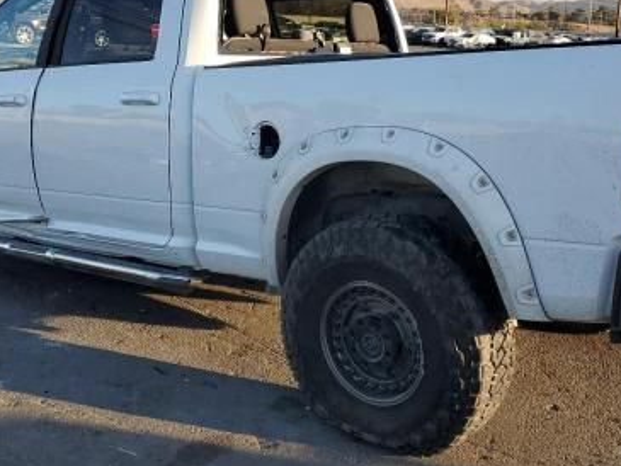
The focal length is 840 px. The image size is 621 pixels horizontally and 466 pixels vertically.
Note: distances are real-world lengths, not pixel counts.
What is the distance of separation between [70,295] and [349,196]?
2.33 meters

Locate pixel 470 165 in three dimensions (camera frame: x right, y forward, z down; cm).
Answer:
(57, 299, -24)

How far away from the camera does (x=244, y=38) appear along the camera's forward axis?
14.2 ft

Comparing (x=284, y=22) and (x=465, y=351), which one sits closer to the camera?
(x=465, y=351)

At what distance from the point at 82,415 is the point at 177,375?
570mm

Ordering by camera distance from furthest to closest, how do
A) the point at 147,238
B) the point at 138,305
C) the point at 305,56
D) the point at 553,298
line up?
the point at 138,305, the point at 147,238, the point at 305,56, the point at 553,298

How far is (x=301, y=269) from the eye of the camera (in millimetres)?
3440

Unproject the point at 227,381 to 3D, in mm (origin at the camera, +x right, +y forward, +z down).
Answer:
(-401, 4056, 714)

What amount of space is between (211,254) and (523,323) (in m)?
1.47

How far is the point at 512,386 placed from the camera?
4056 millimetres

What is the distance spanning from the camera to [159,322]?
4807 mm

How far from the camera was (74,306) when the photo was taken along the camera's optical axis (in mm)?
5013

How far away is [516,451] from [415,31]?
60551 millimetres

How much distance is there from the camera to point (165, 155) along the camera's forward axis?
3.99 metres

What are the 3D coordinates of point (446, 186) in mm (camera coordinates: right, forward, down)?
(497, 3053, -172)

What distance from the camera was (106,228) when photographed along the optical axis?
14.6ft

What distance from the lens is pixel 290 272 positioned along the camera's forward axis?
3.50 metres

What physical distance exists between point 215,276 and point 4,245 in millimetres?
1520

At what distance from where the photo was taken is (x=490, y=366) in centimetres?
311

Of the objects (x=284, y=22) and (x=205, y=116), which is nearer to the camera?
(x=205, y=116)

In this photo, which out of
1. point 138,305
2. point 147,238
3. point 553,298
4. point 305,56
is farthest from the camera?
point 138,305

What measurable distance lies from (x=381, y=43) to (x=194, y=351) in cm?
242

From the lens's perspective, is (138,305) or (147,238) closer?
(147,238)
